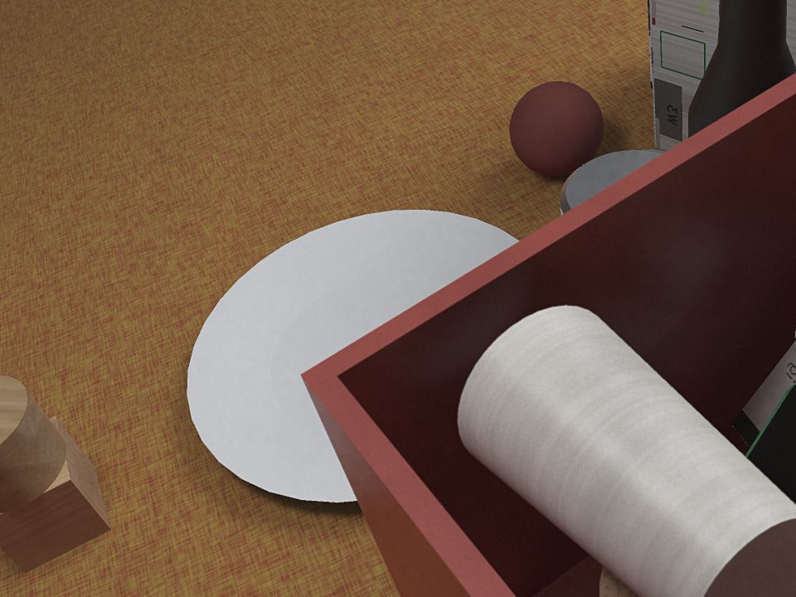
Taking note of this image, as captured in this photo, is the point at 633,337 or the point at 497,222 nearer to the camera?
the point at 633,337

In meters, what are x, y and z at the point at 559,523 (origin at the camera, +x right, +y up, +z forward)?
(0.050, -0.070, 0.296)

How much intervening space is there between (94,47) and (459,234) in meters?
0.567

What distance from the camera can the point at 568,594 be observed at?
1.563ft

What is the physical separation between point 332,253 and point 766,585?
46.0 centimetres

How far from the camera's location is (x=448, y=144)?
0.766 m

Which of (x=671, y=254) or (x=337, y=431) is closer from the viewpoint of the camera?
(x=337, y=431)

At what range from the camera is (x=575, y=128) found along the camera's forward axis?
660 mm

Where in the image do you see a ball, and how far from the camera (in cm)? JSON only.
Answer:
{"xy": [556, 128], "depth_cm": 66.0}

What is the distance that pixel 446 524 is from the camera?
0.269 m

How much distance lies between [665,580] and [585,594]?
0.750 feet

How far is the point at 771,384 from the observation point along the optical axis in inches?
17.14

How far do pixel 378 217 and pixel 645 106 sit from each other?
0.765 feet

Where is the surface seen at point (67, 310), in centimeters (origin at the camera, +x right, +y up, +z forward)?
(-25.2, -0.9, 72.4)

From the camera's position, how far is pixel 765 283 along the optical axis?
1.426ft

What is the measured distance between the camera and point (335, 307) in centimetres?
65.7

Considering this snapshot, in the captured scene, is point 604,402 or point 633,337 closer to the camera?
point 604,402

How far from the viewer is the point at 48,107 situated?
3.137ft
